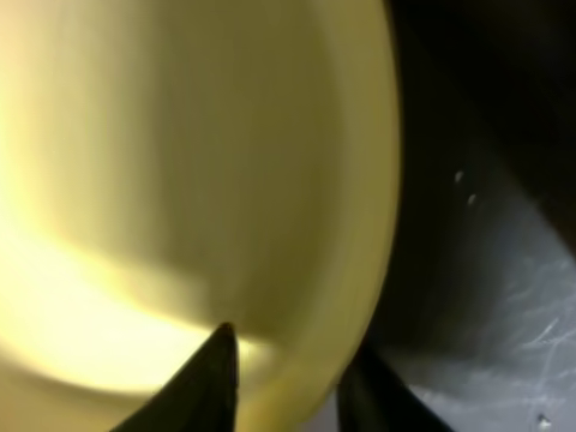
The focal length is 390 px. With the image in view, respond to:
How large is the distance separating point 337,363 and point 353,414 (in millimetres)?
11

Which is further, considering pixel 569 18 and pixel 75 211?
pixel 75 211

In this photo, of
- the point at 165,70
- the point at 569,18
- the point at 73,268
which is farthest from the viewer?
the point at 73,268

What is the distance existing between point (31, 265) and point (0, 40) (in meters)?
0.062

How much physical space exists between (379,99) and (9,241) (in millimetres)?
112

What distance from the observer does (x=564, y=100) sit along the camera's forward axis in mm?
68

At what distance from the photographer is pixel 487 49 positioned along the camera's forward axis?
69 mm

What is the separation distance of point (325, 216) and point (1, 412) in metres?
0.113

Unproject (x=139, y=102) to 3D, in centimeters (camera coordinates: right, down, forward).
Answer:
(-3.4, -2.6, 8.9)

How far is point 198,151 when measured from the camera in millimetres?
88

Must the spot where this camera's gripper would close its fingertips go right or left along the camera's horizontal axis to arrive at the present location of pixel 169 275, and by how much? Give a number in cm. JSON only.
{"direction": "left", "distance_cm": 2.9}

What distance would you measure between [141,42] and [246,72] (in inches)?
1.02

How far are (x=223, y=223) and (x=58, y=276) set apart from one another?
2.23 inches

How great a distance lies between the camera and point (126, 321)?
106mm

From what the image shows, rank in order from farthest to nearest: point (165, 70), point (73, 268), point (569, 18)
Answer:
point (73, 268)
point (165, 70)
point (569, 18)

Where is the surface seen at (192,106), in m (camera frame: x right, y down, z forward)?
(-0.021, -0.024, 0.086)

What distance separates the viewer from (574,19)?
6.4cm

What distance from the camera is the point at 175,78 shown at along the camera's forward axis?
0.085 meters

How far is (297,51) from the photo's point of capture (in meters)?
0.075

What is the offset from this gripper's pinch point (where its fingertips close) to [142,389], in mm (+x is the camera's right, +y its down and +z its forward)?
(-40, 15, 15)

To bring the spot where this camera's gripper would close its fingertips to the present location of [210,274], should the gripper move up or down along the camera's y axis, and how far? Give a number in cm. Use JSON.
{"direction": "up", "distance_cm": 2.0}

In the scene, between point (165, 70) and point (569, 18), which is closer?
point (569, 18)

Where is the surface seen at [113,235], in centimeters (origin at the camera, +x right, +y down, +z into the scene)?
(-4.5, 0.5, 10.1)

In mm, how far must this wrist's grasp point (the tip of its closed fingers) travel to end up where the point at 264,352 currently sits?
5

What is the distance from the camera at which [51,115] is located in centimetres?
9.8

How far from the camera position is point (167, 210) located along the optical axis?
94mm

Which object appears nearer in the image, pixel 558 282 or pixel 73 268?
pixel 558 282
